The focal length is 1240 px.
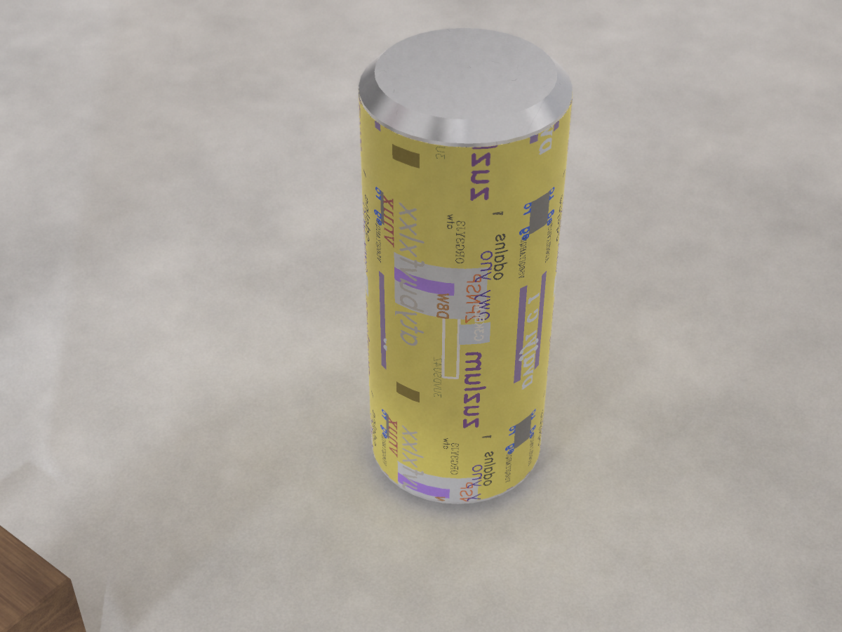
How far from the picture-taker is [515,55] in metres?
0.312

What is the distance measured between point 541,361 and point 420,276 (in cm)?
5.3

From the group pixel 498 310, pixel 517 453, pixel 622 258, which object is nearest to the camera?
pixel 498 310

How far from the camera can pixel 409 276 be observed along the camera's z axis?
31.9cm

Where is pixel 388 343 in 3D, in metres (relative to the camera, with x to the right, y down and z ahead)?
(-0.009, 0.008, 0.340)

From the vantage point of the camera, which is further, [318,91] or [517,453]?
[318,91]

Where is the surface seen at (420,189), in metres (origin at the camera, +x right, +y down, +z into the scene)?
(0.000, -0.030, 0.299)

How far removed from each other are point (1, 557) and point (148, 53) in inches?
13.04

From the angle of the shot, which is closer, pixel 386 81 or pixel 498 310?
pixel 386 81

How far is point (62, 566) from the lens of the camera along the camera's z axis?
1.172 feet

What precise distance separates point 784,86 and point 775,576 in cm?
28.2

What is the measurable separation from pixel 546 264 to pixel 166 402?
14.9cm

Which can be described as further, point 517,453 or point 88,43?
point 88,43

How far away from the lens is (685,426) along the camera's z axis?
1.313 feet

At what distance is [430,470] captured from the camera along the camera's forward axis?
362 mm

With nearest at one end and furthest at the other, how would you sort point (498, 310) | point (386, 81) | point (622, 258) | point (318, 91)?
point (386, 81) → point (498, 310) → point (622, 258) → point (318, 91)

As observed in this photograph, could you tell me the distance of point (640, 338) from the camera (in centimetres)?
43.3

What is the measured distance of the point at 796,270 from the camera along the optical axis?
46.1cm

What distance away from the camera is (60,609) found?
0.310 meters

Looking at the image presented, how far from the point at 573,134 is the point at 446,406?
0.732 ft

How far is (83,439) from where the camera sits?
0.396 metres

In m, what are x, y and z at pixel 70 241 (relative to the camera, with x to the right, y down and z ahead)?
(-0.134, -0.029, 0.475)

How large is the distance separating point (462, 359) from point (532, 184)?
0.055m
